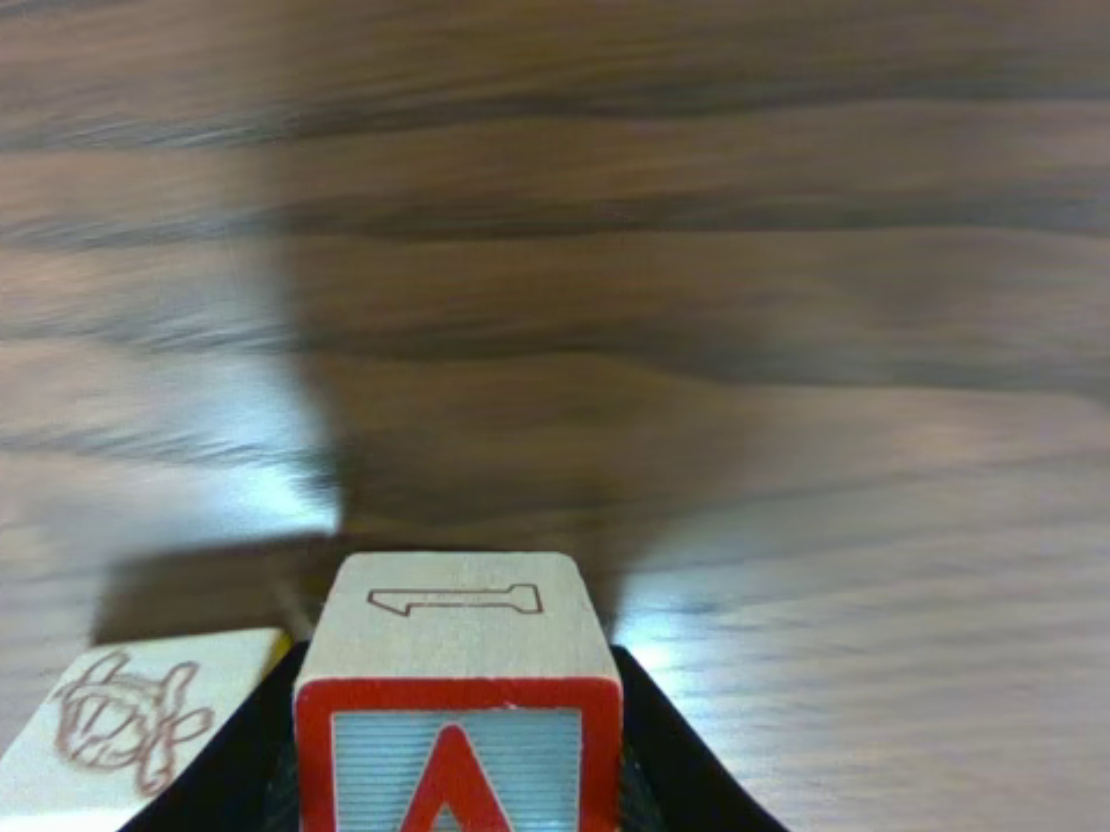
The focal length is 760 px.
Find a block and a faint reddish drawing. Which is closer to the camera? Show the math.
Block: at (459, 684), depth ≈ 7.1 cm
Faint reddish drawing: at (126, 719), depth ≈ 9.4 cm
Depths: 7.1 < 9.4
Closer to the camera: block
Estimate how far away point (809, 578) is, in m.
0.094
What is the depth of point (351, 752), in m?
0.072
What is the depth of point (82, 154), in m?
0.079
